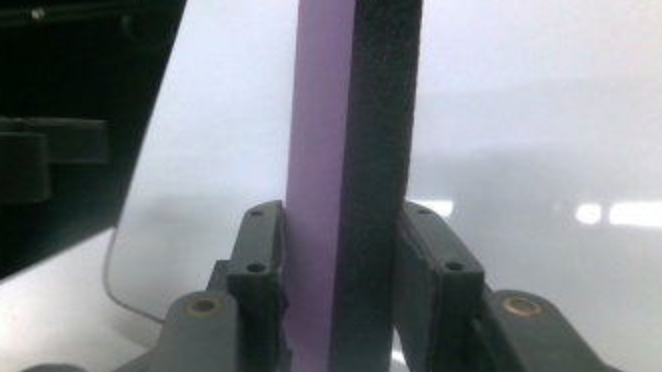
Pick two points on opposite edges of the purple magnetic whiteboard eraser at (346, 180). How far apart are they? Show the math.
Actual size ≈ 2.4 cm
Opposite edges: (288, 177), (406, 185)
Size in pixels = √((406 − 288)² + (185 − 177)²) = 118 px
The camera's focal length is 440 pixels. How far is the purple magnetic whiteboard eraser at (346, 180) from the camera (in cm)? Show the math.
Distance from the camera = focal length × actual size / size in pixels = 440 × 2.4 / 118 = 8.9 cm
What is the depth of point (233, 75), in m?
0.300
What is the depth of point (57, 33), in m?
1.149
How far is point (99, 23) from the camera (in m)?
1.191
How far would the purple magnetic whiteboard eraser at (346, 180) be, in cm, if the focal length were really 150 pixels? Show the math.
Distance from the camera = focal length × actual size / size in pixels = 150 × 2.4 / 118 = 3.1 cm
